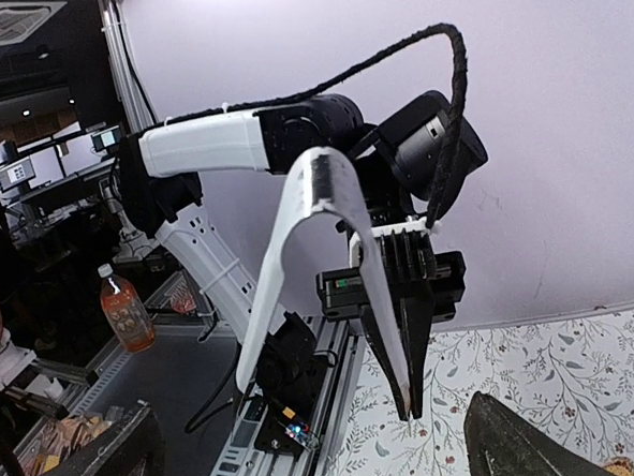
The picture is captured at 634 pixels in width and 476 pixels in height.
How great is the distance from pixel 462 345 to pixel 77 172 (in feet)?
2.922

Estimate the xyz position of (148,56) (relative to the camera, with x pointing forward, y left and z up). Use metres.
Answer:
(0.560, 0.304, 0.330)

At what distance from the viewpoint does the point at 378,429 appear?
447 mm

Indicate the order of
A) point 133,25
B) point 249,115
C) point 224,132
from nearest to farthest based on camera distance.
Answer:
point 249,115, point 224,132, point 133,25

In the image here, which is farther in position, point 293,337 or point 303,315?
point 303,315

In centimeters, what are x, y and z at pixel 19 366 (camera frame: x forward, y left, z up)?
(67.2, 75.0, -32.5)

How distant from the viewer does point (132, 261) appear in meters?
1.206

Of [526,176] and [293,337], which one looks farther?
[526,176]

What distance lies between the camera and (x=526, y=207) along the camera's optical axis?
53.4 centimetres

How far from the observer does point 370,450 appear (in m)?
0.417

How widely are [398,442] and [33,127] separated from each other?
5032 mm

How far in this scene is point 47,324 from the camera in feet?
8.029

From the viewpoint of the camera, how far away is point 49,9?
2354 mm

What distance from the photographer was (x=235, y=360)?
0.639 metres

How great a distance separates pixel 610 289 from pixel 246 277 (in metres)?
0.671

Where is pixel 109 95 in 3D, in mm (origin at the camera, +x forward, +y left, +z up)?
(616, 415, 286)

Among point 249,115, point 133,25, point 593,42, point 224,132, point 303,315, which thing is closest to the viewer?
point 249,115

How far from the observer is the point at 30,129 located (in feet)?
11.315

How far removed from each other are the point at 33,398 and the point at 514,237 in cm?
101.3

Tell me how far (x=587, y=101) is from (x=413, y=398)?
523 mm

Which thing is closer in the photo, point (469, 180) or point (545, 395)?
point (545, 395)

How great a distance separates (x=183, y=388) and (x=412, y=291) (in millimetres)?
534

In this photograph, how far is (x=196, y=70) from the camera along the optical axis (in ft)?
1.827
